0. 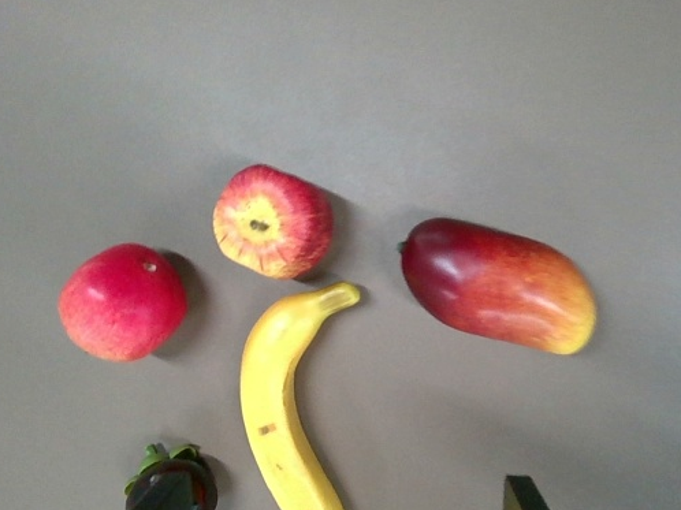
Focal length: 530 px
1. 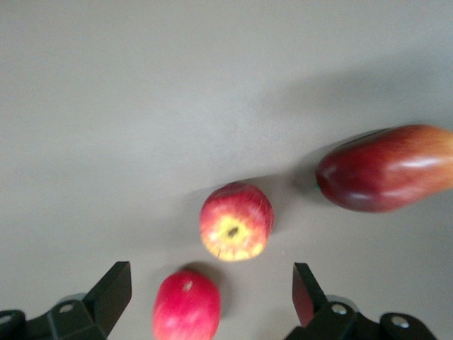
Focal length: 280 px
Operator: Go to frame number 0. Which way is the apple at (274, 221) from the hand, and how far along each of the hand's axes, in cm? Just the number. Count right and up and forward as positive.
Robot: [-5.2, +9.7, +15.3]
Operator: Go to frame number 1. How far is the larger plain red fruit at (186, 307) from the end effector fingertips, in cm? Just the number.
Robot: 12.9
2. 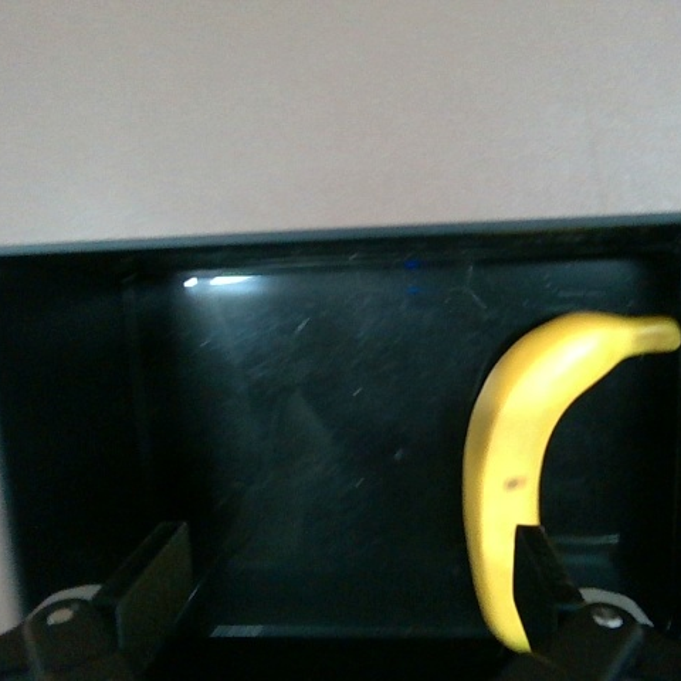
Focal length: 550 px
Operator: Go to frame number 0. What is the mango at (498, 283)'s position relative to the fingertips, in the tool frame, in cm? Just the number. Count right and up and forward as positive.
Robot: [+7.6, +6.1, +13.8]
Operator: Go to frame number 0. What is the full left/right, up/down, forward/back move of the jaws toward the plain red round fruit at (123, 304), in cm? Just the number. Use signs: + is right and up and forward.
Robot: [-15.1, +4.6, +17.2]
